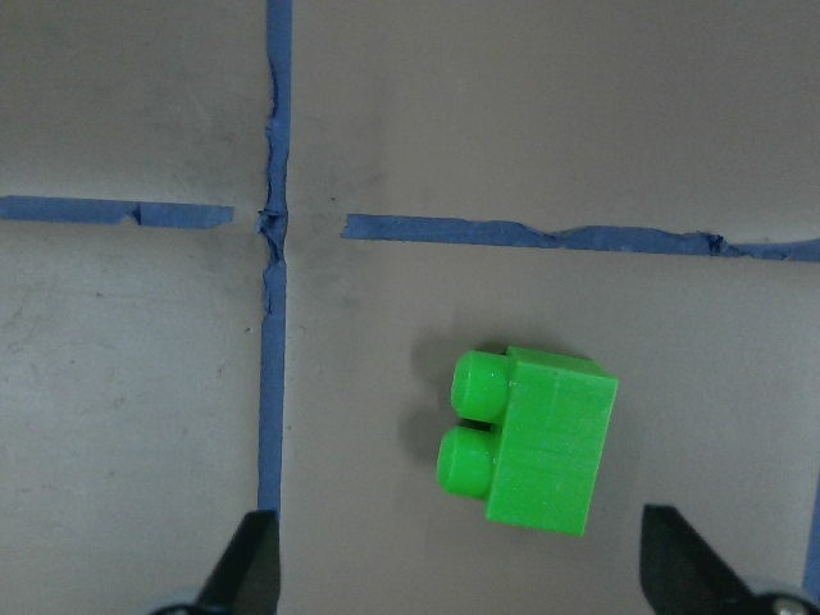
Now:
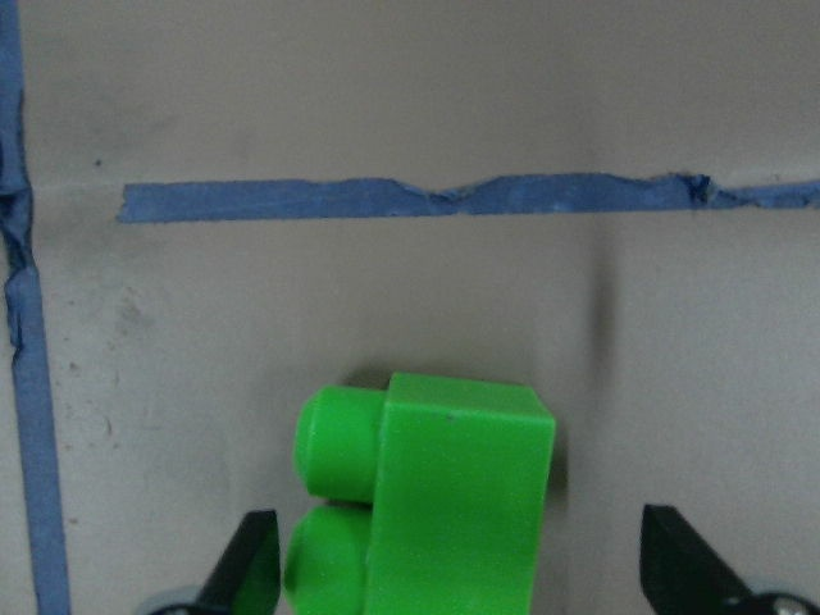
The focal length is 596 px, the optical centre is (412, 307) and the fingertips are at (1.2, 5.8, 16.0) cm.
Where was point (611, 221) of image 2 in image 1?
[657, 259]
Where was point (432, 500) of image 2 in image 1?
[539, 423]
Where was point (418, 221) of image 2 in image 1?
[534, 250]
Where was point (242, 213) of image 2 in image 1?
[421, 237]
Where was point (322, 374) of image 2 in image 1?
[462, 343]
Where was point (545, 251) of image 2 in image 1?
[613, 275]
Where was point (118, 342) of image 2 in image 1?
[333, 313]
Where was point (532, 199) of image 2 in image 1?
[608, 242]
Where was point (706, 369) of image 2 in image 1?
[710, 358]
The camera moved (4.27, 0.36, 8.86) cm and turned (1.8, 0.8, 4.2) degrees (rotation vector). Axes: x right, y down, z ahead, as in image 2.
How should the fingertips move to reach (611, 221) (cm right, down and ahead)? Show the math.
Match in image 1: (657, 259)
Lens distortion: small
With the camera's turn undone = (657, 259) rotated by (-1.8, -0.8, -4.2) degrees = (643, 261)
Shift in y = 261 - 221 = 40 px
Pixels from centre = 261 - 307 = -46 px
Depth = (focal length * move down - pixels from centre * move ahead) / shift = (596 * 0.36 - (-46) * 8.86) / 40 = (214.56 - (-407.56)) / 40 = 622.12 / 40 = 15.6 cm
Right of the camera = (x - centre x) * depth / focal length = (611 - 412) * 15.6 / 596 = 5.2 cm
Down from the camera = (y - centre y) * depth / focal length = (221 - 307) * 15.6 / 596 = -2.3 cm
Offset = (right, down, depth) - fingertips = (5.2, -2.3, 15.6) - (1.2, 5.8, 16.0) = (4.0, -8.1, -0.4) cm
Between the fingers? no
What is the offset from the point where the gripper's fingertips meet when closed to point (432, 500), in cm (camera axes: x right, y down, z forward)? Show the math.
Match in image 1: (539, 423)
Lens distortion: small
With the camera's turn undone = (539, 423) rotated by (-1.8, -0.8, -4.2) degrees = (540, 433)
Shift in x = 540 - 432 = 108 px
Pixels from centre = 540 - 412 = 128 px
Depth = (focal length * move right - pixels from centre * move ahead) / shift = (596 * 4.27 - 128 * 8.86) / 108 = (2544.92 - 1134.08) / 108 = 1410.84 / 108 = 13.1 cm
Right of the camera = (x - centre x) * depth / focal length = (432 - 412) * 13.1 / 596 = 0.4 cm
Down from the camera = (y - centre y) * depth / focal length = (500 - 307) * 13.1 / 596 = 4.2 cm
Offset = (right, down, depth) - fingertips = (0.4, 4.2, 13.1) - (1.2, 5.8, 16.0) = (-0.8, -1.6, -2.9) cm
Between the fingers? no
